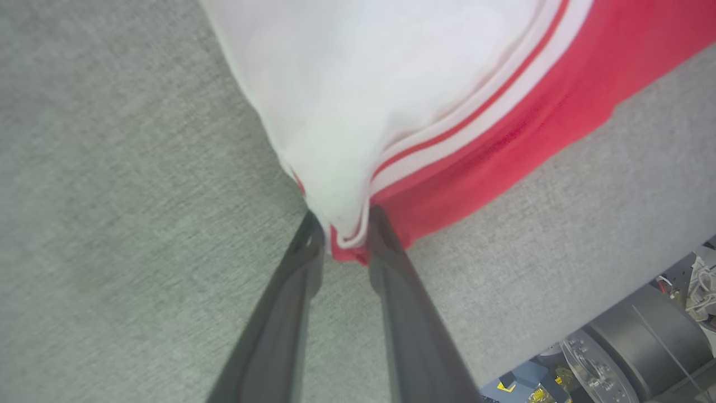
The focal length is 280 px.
Does pixel 114,210 lie beyond 3.9cm of the camera? Yes or no? yes
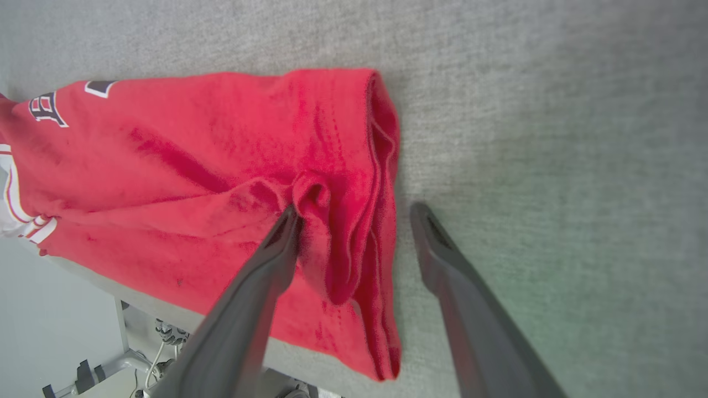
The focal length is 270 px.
Does pixel 68,313 lie beyond 180cm of the camera? Yes or no? no
